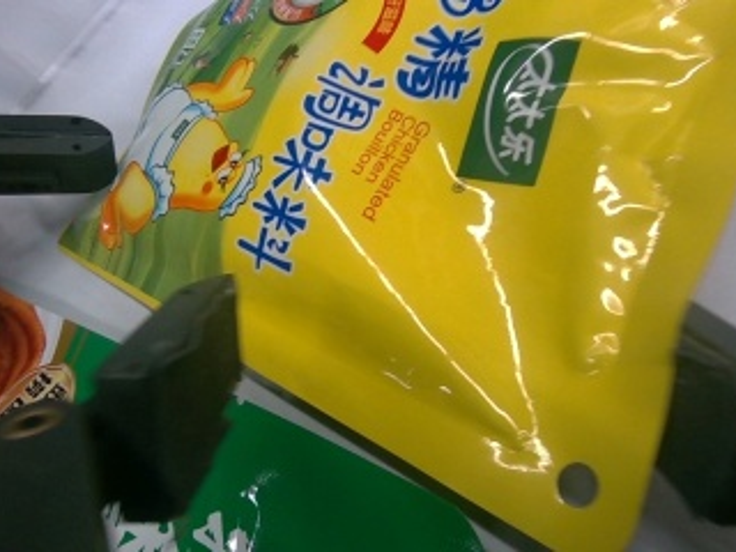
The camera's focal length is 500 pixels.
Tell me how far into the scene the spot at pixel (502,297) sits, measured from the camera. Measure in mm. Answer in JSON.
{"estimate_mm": 106}

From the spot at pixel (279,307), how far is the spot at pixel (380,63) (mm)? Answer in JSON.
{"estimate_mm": 67}

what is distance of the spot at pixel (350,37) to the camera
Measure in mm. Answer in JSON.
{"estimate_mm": 133}

